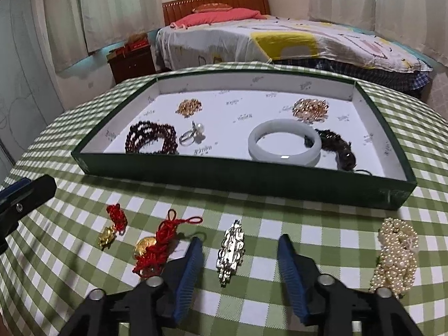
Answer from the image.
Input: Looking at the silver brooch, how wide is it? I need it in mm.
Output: about 16 mm
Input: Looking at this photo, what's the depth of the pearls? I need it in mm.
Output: about 97 mm
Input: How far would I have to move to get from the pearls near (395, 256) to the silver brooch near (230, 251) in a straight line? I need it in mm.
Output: about 108 mm
